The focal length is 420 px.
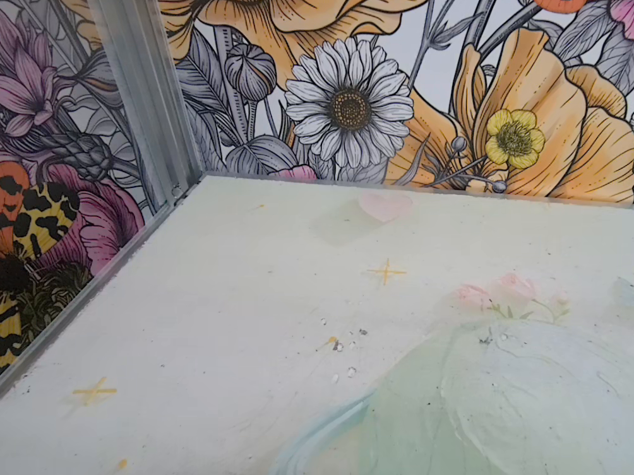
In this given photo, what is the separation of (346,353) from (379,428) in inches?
2.23

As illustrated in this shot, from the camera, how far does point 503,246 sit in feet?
1.115

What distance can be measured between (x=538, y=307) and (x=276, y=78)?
32.0 cm

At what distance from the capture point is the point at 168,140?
0.492 metres

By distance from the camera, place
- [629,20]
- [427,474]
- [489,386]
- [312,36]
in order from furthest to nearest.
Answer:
[312,36]
[629,20]
[489,386]
[427,474]

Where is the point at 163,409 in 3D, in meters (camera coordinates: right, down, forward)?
(-0.084, 0.093, 0.259)

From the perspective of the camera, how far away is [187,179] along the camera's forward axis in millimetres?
520

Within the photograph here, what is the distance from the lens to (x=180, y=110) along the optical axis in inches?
19.43

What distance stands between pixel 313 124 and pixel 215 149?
0.391 feet

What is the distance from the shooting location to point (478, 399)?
0.750 feet

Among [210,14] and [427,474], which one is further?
[210,14]

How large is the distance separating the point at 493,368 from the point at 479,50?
27.1 centimetres

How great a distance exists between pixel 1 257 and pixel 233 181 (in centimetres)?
18.5

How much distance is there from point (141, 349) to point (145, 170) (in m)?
0.248

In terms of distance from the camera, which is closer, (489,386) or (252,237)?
(489,386)

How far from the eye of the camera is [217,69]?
0.463 metres

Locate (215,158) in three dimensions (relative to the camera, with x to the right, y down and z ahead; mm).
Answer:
(-105, -79, 519)

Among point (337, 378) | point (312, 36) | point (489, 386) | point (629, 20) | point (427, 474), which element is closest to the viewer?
point (427, 474)

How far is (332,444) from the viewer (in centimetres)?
22.3

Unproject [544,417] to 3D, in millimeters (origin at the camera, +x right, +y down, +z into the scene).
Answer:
(128, 96, 213)

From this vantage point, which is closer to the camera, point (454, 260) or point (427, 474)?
point (427, 474)

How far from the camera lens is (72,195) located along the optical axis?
0.413m

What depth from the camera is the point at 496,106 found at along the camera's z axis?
39.5cm
